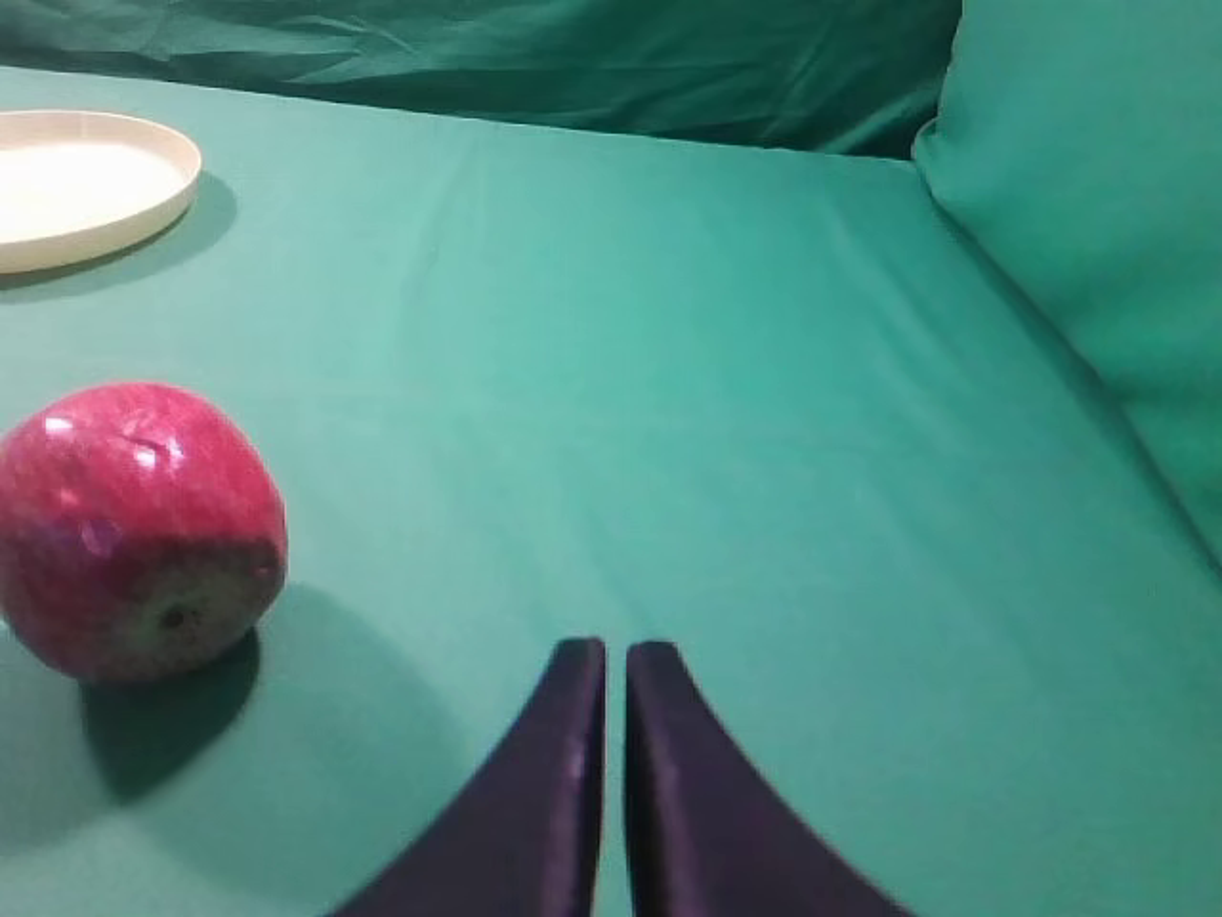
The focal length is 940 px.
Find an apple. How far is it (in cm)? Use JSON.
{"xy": [142, 511], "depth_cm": 23.3}
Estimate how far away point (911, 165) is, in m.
0.659
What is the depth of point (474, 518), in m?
0.340
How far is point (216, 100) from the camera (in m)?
0.660
